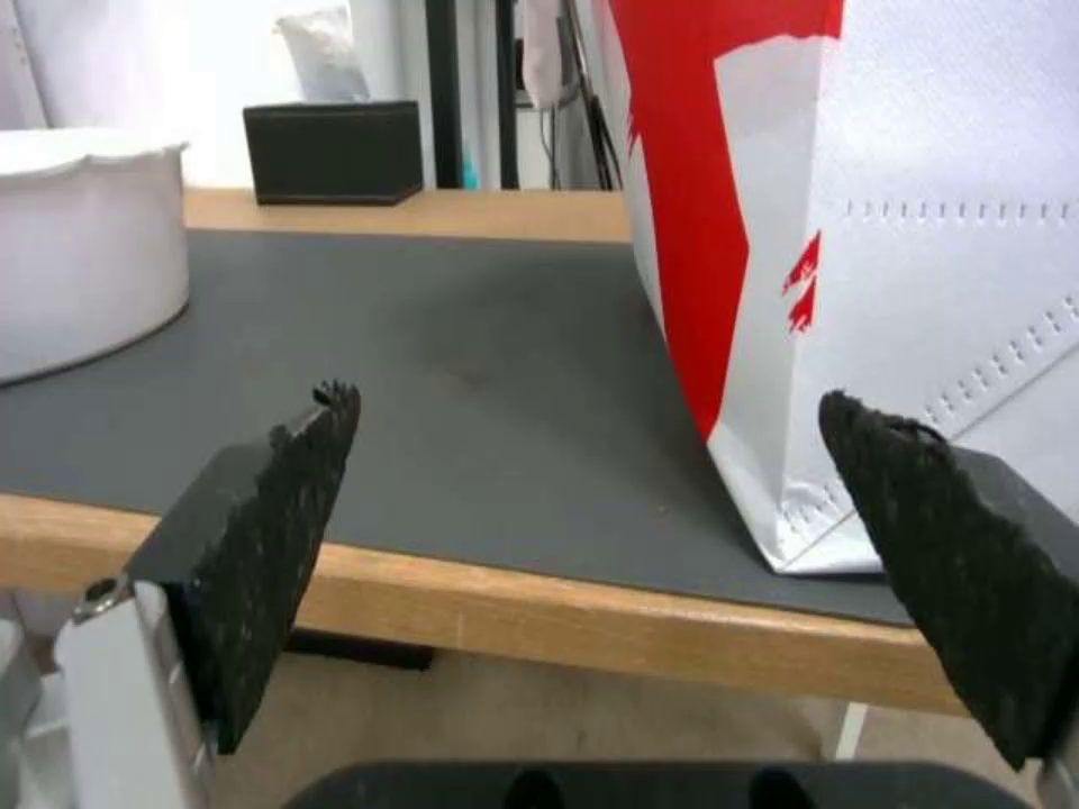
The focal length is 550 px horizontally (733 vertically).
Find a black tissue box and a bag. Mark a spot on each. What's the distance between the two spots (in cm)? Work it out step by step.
Black tissue box: at (316, 153), depth ≈ 71.4 cm
Bag: at (852, 172), depth ≈ 16.5 cm
Offset in the image plane ≈ 43.9 cm
Depth offset = 71.4 − 16.5 = 54.9 cm
Straight-line distance = √(offset in the image plane² + depth offset²) = √(43.9² + 54.9²) = 70.3 cm
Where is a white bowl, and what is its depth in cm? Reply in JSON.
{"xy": [91, 198], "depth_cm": 30.9}
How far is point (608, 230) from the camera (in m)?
0.598
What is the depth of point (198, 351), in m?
0.370
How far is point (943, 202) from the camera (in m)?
0.165
